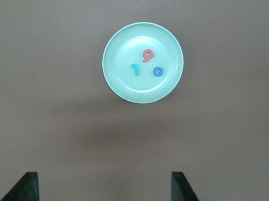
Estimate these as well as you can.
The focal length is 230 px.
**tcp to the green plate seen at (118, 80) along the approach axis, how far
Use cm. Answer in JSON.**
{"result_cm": 41.0}

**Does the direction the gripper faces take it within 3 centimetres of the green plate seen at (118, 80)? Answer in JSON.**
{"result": false}

